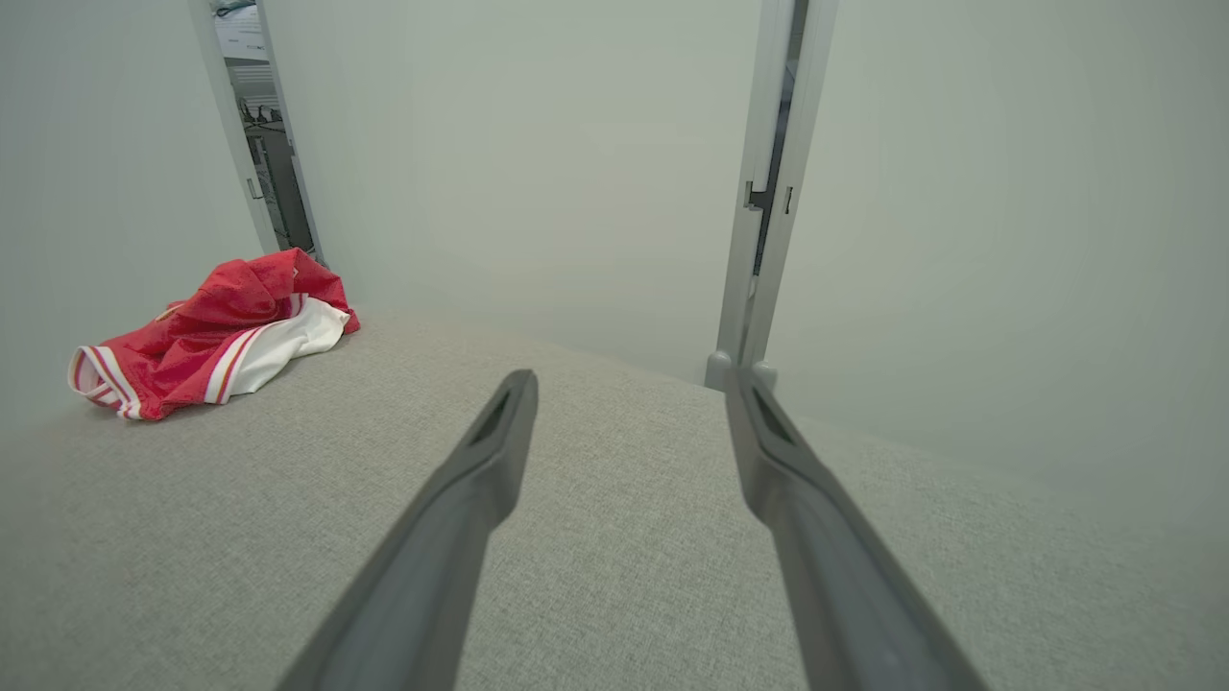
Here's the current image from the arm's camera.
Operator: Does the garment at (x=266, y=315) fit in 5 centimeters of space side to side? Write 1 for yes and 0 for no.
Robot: 0
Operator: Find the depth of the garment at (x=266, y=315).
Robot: roughly 0.443 meters
